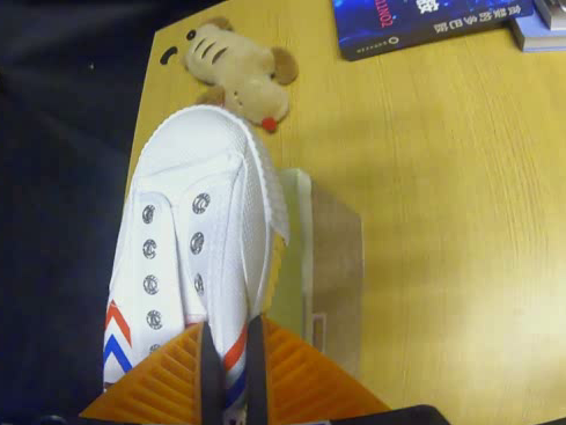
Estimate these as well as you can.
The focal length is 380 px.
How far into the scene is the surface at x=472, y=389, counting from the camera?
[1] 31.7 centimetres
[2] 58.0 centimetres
[1] 31.7 centimetres

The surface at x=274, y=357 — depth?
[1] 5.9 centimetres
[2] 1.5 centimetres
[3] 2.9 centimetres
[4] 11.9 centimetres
[4] 11.9 centimetres

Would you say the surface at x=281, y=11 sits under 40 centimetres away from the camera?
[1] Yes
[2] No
[2] No

